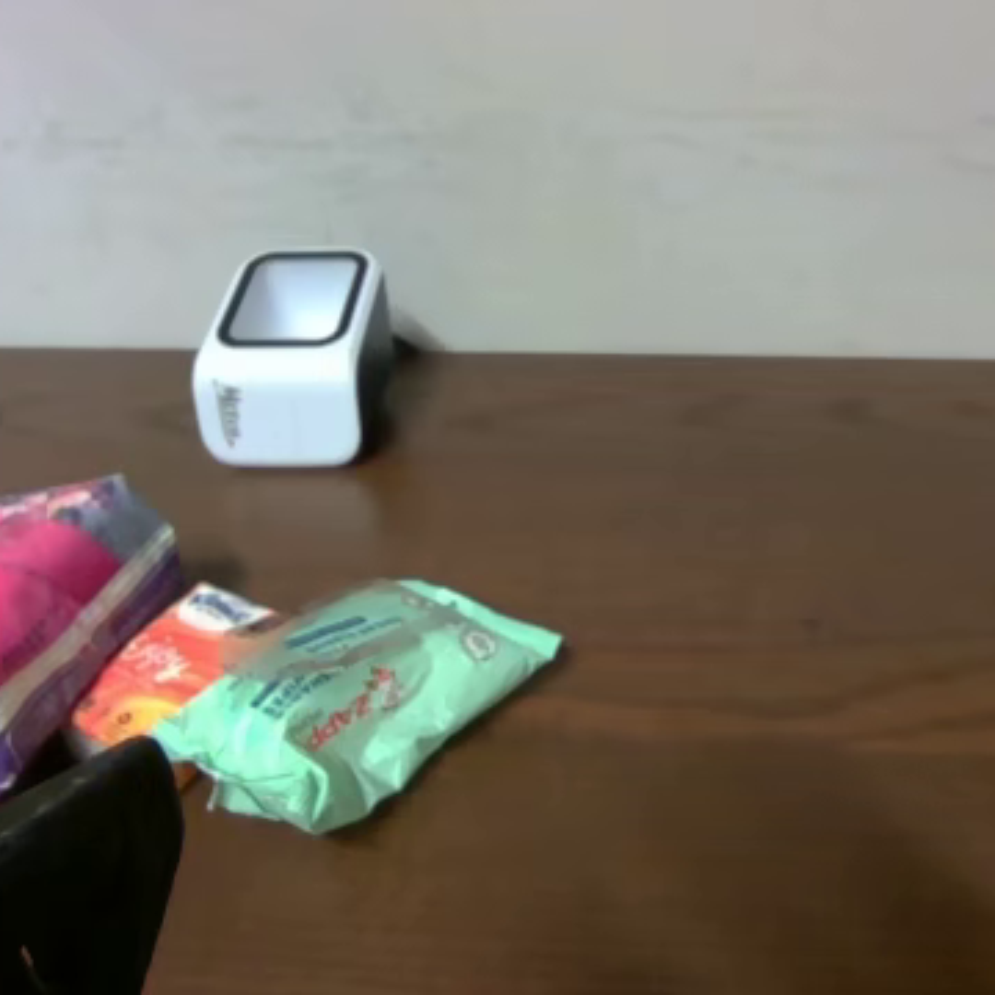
> Work out how long the package at (355,686) is. Tell me briefly.
Around 11.1 cm long.
> Range to the packet at (164,667)? Answer in a sentence.
It's 31.5 cm away.
